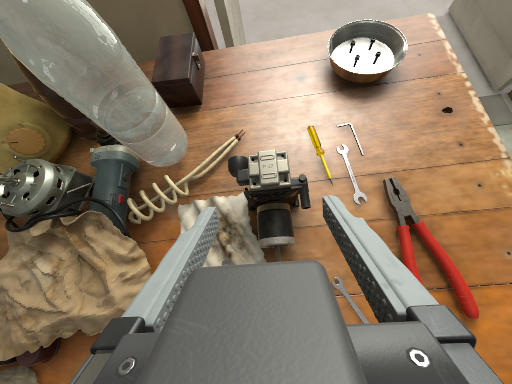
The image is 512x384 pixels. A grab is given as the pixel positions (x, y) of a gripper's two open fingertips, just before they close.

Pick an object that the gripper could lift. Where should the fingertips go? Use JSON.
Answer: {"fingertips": [[310, 157], [329, 151]]}

